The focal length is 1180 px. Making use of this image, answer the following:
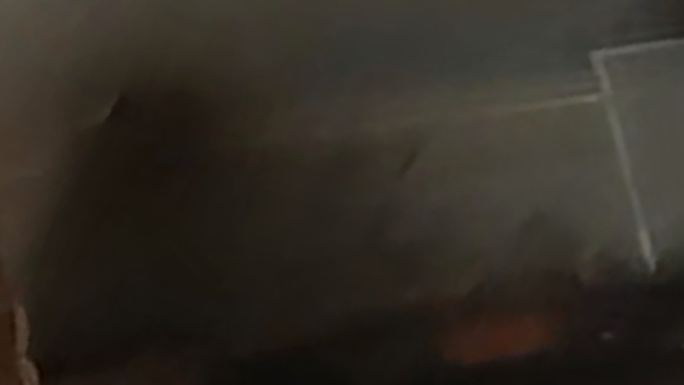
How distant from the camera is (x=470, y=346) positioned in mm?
1254

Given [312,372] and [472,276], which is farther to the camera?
[472,276]

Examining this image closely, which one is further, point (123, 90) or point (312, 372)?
point (123, 90)

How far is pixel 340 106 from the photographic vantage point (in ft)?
4.858

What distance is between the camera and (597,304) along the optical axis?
1388mm

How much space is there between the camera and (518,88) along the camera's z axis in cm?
155.1

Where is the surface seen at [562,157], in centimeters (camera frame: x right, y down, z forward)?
(29.2, -4.6, 156.5)

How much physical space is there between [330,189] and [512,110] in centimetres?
26.5

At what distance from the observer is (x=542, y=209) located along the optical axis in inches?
61.07

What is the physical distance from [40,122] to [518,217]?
0.642 meters

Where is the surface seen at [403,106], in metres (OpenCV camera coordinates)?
(0.077, -0.108, 1.494)

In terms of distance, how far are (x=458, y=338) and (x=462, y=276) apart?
0.841 feet

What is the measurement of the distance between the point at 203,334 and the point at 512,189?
0.494m

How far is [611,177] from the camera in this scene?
5.205ft

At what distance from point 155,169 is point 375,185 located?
0.927 ft

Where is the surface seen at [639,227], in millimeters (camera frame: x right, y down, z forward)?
(403, 47, 1590)

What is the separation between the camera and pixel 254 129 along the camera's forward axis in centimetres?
149.6

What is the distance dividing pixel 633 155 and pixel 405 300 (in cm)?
38.0

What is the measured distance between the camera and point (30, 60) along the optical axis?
5.207 feet

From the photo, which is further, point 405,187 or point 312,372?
point 405,187

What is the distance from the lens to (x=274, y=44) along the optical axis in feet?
4.895
